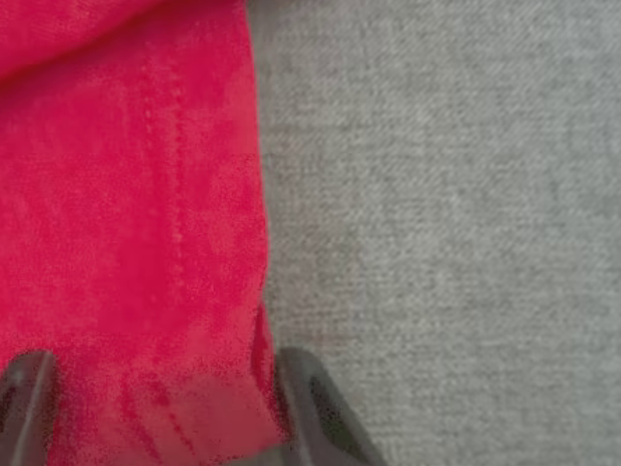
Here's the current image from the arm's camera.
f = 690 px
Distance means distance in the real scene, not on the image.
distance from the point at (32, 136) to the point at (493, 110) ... 7.1 centimetres
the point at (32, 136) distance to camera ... 9.8 centimetres
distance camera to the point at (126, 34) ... 10.4 centimetres
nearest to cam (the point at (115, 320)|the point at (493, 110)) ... The point at (115, 320)
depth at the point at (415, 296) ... 10.2 centimetres
